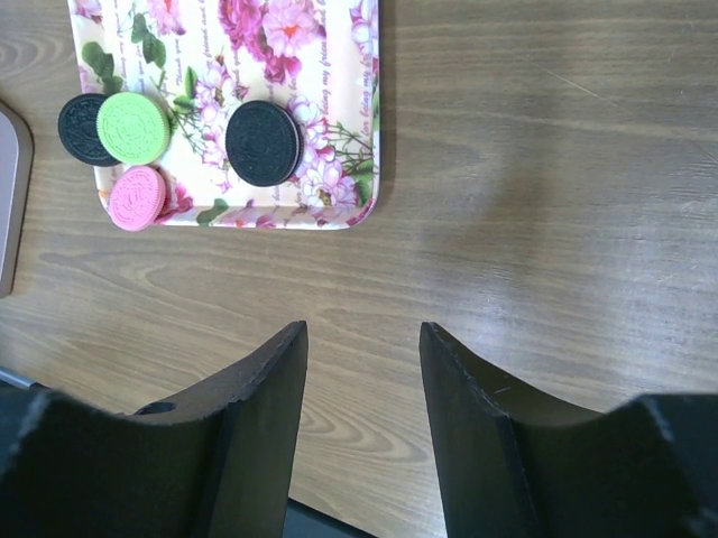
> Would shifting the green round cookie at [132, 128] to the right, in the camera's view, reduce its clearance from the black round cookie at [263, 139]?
Yes.
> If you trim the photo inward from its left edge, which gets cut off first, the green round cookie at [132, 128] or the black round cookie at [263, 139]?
The green round cookie.
